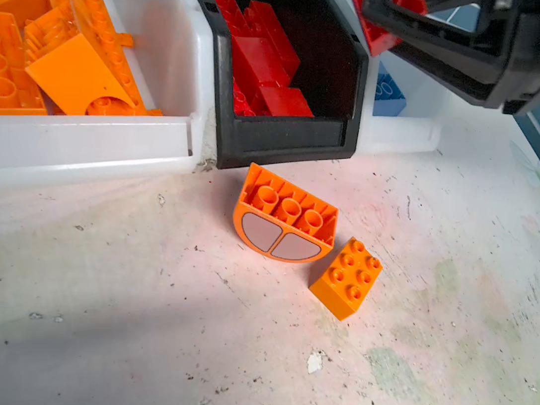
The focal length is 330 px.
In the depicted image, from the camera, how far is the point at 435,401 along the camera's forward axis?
0.215 m

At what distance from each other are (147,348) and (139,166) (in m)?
0.089

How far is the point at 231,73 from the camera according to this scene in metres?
0.203

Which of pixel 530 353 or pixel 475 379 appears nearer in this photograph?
pixel 475 379

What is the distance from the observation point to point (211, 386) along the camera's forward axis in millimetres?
171

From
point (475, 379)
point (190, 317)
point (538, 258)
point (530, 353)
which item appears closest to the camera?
point (190, 317)

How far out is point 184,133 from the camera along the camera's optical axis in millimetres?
202

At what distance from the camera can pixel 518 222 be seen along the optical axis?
1.300 feet

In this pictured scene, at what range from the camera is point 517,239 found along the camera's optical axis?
37.6 centimetres

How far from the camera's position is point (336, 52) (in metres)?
0.271

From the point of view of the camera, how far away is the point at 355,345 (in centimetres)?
21.5

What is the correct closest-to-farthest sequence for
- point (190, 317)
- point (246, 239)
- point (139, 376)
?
point (139, 376) < point (190, 317) < point (246, 239)

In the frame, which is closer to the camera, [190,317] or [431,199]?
[190,317]

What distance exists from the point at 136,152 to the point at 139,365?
0.336 feet

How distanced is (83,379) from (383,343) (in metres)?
0.184

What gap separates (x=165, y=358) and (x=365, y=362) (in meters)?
0.129

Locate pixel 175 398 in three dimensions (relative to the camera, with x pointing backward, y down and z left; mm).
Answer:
(-162, 93, 48)

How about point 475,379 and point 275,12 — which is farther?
point 275,12

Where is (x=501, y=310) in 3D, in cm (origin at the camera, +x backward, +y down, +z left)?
(-29.7, 10.0, -23.0)

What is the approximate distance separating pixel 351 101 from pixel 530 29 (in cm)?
14.5

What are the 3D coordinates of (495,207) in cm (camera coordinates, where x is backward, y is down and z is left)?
(-39.0, 0.7, -28.1)

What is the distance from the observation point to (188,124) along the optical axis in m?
0.202

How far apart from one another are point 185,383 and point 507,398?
26.7 centimetres
